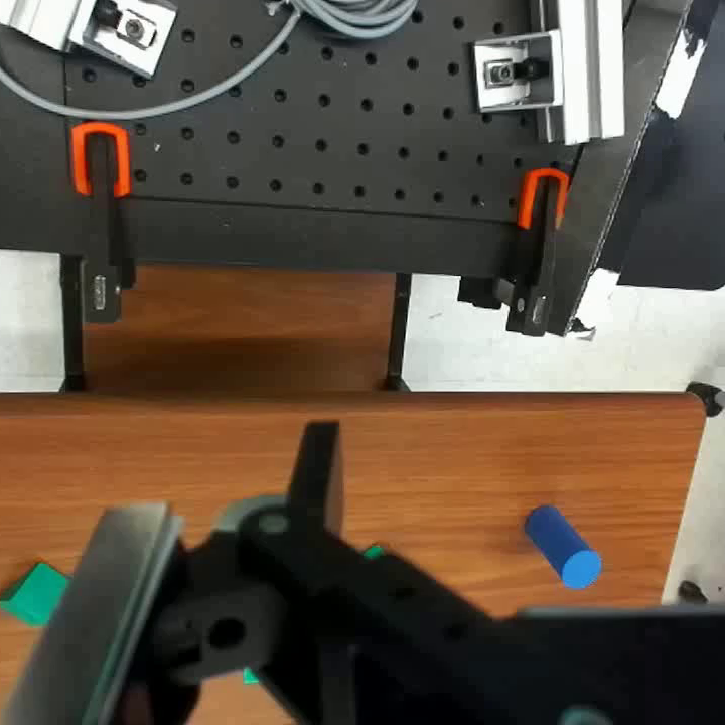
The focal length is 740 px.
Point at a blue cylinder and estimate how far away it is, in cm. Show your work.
Location: (566, 550)
Endpoints: (533, 508), (592, 584)
Apparent size = √((592 − 533)² + (584 − 508)²) = 96 px
Actual size ≈ 6.9 cm
Distance = focal length × actual size / apparent size = 740 × 6.9 / 96 = 53.2 cm
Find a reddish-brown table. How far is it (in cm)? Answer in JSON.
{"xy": [480, 453], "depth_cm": 52.3}
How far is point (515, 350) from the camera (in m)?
1.337
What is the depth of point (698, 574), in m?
1.634
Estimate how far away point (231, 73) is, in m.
0.413
